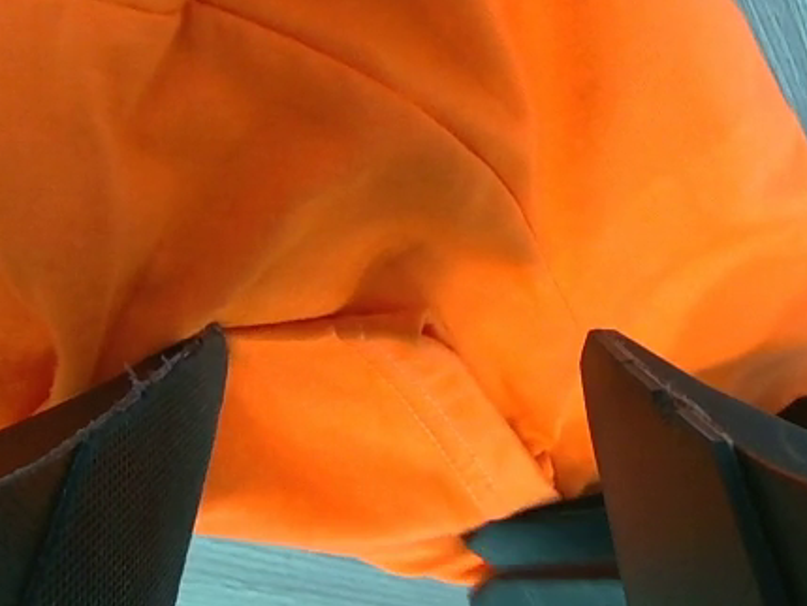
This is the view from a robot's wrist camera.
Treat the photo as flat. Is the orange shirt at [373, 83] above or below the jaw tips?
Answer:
above
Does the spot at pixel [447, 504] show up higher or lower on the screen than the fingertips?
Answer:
lower
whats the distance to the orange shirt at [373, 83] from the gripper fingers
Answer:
about 52 millimetres
